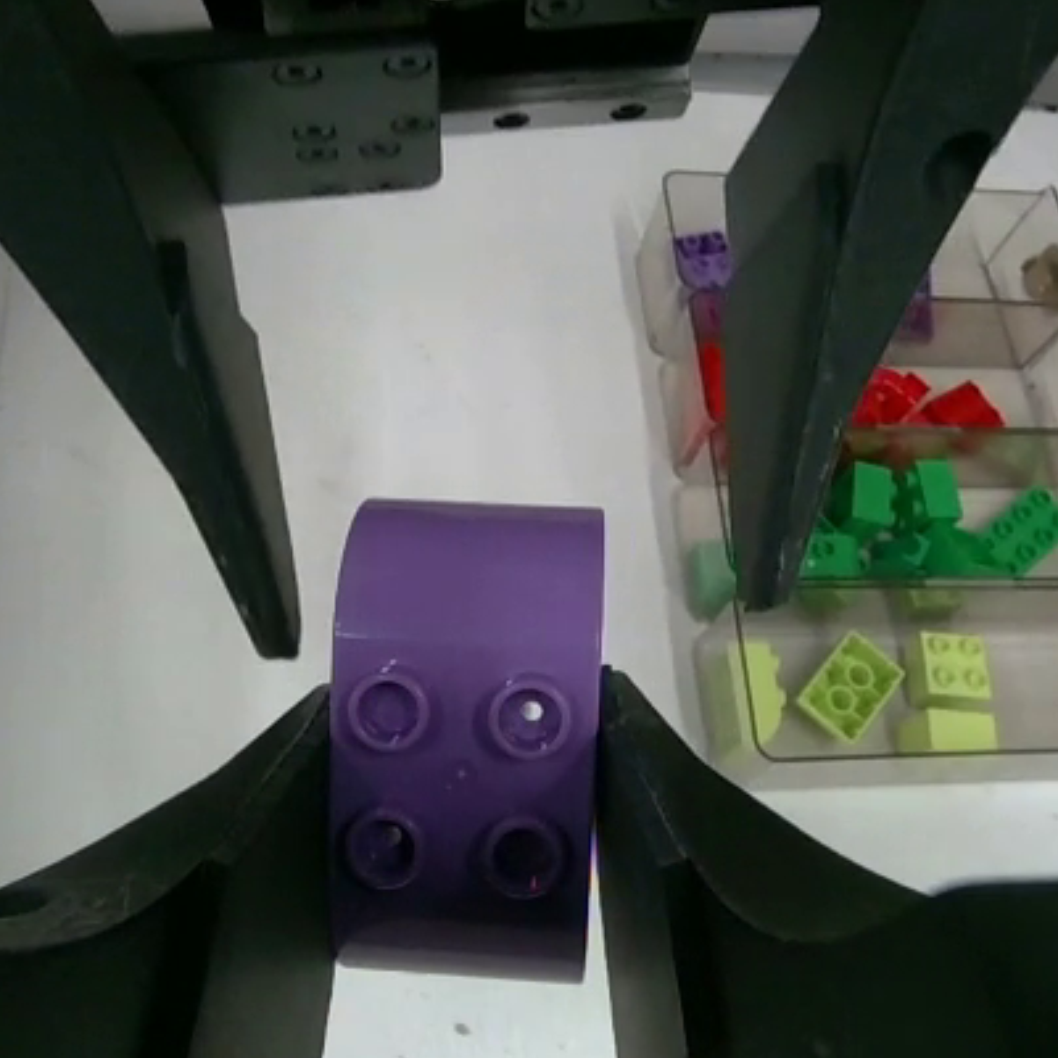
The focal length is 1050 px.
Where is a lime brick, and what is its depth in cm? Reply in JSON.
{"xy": [935, 729], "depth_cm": 46.3}
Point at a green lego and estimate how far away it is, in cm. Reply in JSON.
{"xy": [848, 692], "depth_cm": 47.7}
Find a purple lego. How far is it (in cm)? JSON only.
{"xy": [470, 605], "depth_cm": 12.5}
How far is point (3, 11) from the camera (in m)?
0.097
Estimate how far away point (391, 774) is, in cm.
12.3
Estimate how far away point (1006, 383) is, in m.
0.593
